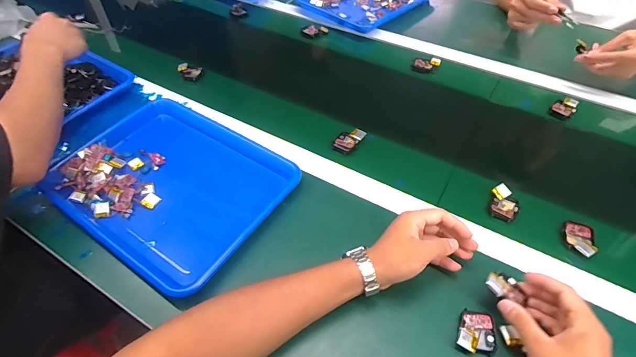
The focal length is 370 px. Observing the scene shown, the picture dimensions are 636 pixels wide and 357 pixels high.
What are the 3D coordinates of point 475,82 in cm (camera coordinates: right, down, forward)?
(32.2, -19.7, 75.1)

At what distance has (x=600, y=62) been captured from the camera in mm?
669

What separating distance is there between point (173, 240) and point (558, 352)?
0.46 m

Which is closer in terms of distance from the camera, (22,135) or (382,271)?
(382,271)

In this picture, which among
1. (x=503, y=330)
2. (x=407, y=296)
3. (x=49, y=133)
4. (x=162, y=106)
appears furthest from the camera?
(x=162, y=106)

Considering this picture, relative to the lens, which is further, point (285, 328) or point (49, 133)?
point (49, 133)

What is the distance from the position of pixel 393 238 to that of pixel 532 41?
0.88m

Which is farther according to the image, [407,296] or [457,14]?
[457,14]

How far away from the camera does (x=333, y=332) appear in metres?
0.41

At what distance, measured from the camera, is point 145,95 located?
692 millimetres

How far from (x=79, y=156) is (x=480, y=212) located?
23.59 inches

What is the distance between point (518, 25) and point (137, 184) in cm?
79.3

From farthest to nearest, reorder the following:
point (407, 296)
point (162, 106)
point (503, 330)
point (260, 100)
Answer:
point (260, 100) → point (162, 106) → point (407, 296) → point (503, 330)

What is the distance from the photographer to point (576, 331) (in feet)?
1.14

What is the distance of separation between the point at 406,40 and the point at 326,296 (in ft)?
2.00

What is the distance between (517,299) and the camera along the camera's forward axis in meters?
0.41

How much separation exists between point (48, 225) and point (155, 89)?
1.040 ft

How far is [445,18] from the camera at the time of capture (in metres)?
0.93

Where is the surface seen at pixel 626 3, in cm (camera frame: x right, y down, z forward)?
(70.9, -40.2, 84.2)

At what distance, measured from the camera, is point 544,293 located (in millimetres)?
405

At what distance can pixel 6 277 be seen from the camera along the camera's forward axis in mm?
605

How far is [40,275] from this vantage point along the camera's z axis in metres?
0.64

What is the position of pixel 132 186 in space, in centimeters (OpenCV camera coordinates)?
(-27.4, 1.1, 54.2)
